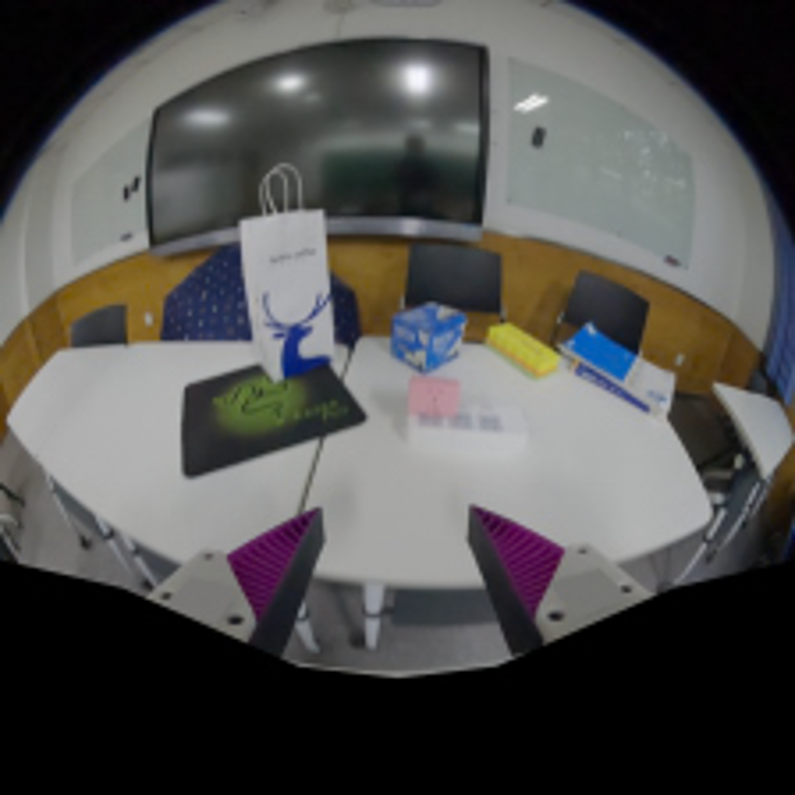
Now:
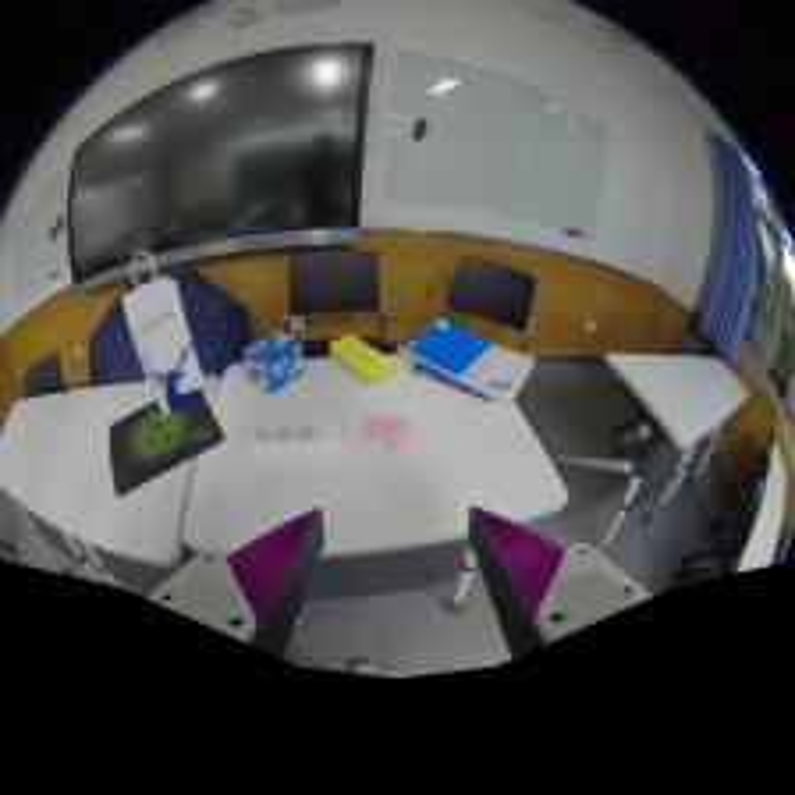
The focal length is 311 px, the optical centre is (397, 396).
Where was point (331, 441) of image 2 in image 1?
[522, 435]
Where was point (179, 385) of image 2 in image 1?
[301, 345]
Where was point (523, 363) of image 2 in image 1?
[666, 379]
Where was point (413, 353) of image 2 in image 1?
[574, 352]
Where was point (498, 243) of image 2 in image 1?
[609, 262]
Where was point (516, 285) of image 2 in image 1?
[631, 306]
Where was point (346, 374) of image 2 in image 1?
[508, 365]
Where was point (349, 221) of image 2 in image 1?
[473, 218]
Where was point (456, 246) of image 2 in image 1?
[570, 260]
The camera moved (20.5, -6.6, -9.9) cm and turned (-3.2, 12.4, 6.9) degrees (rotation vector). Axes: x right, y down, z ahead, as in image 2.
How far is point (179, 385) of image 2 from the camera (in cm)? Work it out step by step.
Match in image 1: (301, 345)
Lens distortion: too large to triangulate
Depth by eye ≈ 57.1 cm
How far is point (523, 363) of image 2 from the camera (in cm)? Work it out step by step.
Match in image 1: (666, 379)
Lens distortion: too large to triangulate
Depth by eye ≈ 78.6 cm
